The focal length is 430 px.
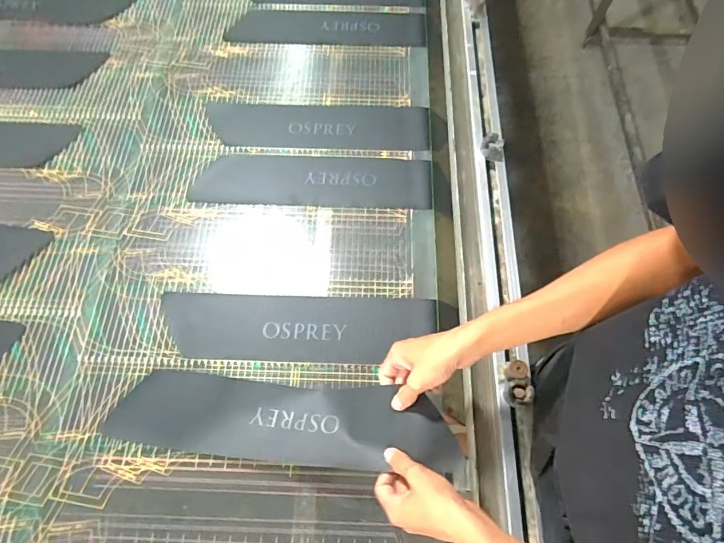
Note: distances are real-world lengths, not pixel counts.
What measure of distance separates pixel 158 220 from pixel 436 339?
519mm

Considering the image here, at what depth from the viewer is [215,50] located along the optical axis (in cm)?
88.3

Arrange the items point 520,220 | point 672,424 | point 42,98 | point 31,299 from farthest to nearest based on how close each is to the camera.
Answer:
point 520,220
point 42,98
point 31,299
point 672,424

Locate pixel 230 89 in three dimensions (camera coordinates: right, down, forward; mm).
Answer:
(-260, -359, 845)

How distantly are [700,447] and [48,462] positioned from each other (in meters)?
0.73

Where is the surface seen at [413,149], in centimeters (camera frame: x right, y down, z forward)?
(9.6, -22.6, 79.3)

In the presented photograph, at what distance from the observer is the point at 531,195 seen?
68.01 inches

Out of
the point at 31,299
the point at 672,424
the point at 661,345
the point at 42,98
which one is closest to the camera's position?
the point at 672,424

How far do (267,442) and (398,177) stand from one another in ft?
1.58

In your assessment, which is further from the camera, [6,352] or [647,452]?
[6,352]

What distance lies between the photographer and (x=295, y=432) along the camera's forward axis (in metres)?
0.59

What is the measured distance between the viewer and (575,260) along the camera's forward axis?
6.056 feet

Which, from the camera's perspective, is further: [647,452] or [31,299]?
[31,299]

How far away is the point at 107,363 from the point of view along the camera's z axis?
2.096 ft

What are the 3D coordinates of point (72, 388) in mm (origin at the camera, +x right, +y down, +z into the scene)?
(-422, 171, 625)

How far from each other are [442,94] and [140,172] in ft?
1.91

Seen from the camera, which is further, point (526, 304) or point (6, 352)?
point (6, 352)

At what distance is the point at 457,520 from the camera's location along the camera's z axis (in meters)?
0.42

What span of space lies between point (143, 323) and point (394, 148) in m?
0.52

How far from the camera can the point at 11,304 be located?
67.9 cm

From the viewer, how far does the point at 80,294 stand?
68.4cm

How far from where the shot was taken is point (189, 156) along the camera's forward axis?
782mm

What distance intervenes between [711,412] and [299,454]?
0.46 m
